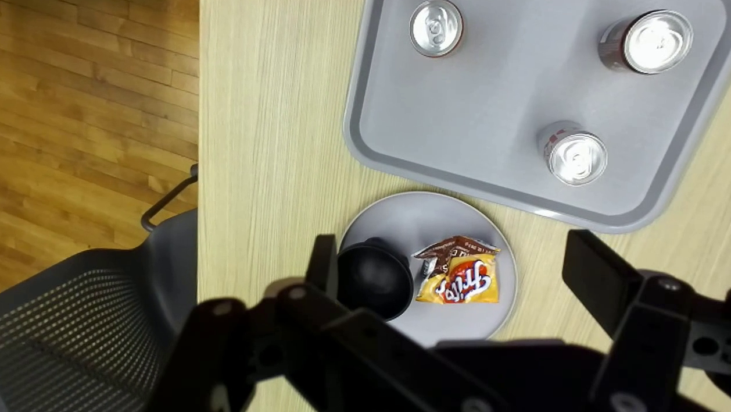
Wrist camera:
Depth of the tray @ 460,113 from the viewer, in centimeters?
54.6 centimeters
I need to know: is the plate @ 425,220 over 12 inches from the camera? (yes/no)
yes
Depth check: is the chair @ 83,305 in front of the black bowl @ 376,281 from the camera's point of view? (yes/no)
no
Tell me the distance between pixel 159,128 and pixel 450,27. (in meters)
1.370 meters
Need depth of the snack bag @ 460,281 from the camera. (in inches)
23.4 inches
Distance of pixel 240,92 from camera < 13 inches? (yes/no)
no
